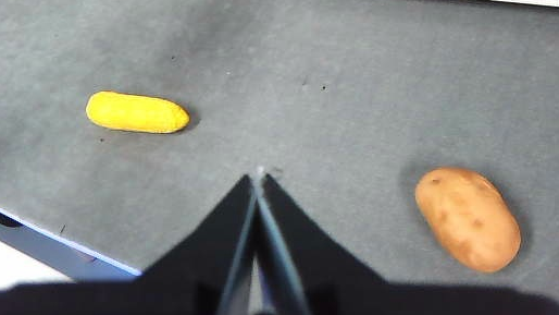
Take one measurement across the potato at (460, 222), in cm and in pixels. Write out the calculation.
True size: about 6.1 cm
Edge pixels: (436, 237), (502, 198)
Size in pixels = sqrt((502 - 436)^2 + (237 - 198)^2) = 77 px
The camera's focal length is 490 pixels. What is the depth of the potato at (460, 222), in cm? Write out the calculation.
Distance from the camera = focal length * true size / size in pixels = 490 * 6.1 / 77 = 38.8 cm
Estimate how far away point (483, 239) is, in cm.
37.4
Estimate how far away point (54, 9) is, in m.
0.78
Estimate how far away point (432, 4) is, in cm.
58.0
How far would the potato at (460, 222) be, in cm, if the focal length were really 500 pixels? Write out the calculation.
Distance from the camera = focal length * true size / size in pixels = 500 * 6.1 / 77 = 39.6 cm
